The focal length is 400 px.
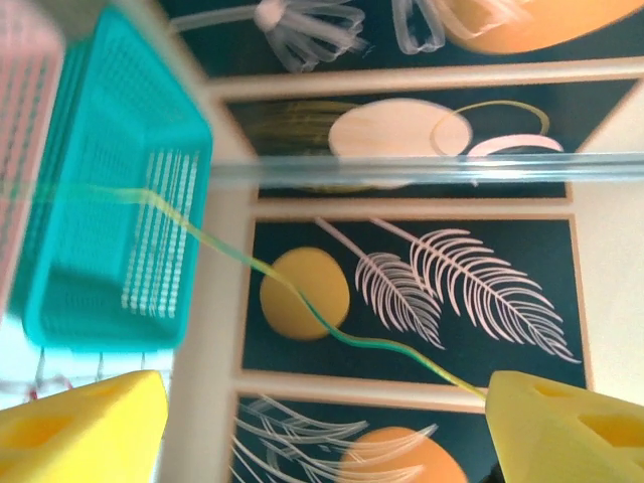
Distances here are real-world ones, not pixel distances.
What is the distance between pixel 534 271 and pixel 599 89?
1.037 feet

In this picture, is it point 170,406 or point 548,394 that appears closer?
point 548,394

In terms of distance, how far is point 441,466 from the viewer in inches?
26.29

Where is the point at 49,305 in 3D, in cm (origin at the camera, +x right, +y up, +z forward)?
(-31.4, -7.2, 45.8)

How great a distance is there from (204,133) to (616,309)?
29.73 inches

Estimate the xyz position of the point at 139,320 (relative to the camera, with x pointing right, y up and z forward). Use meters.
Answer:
(-0.251, -0.106, 0.549)

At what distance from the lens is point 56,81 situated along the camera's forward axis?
366mm

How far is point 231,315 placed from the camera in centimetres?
79.9

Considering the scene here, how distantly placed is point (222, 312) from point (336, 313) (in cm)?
23.1

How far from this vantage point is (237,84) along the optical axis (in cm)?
60.0

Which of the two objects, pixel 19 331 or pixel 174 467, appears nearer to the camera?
pixel 19 331

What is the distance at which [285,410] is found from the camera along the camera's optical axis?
73.6 cm

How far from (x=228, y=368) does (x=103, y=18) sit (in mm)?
602

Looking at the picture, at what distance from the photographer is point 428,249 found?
76.9 centimetres

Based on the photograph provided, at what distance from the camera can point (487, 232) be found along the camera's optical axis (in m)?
0.756

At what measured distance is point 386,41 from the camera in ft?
1.637

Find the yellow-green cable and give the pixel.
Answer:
[352, 340]

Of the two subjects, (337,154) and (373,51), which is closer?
(373,51)
